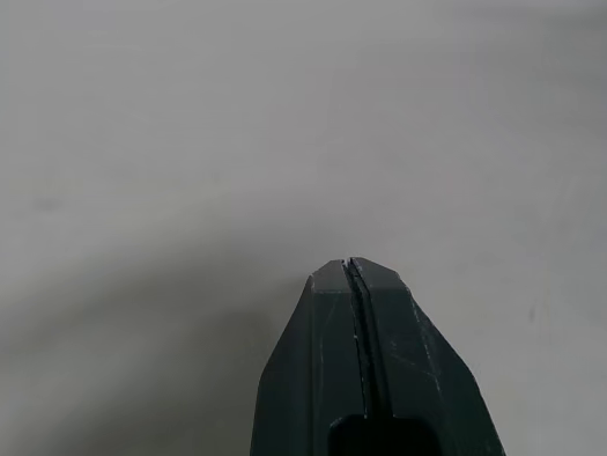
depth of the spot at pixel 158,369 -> 3.6 inches
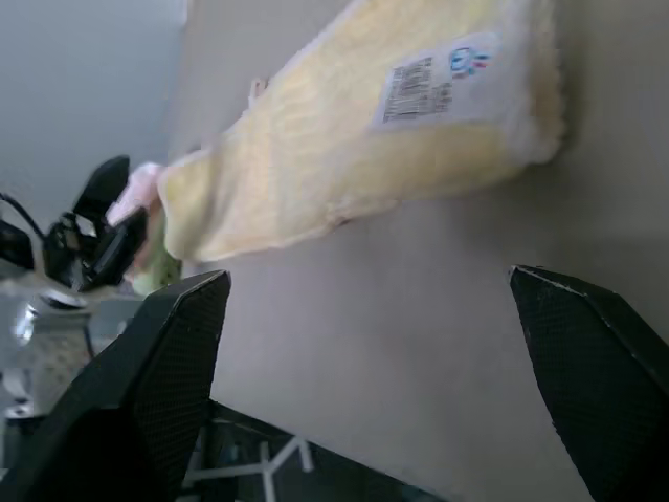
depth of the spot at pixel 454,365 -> 4.6 inches
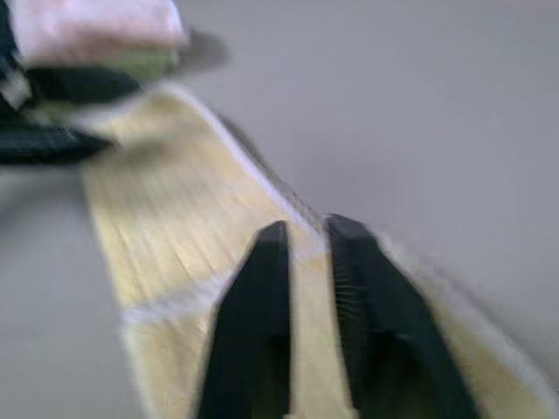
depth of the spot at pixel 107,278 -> 8.0 inches
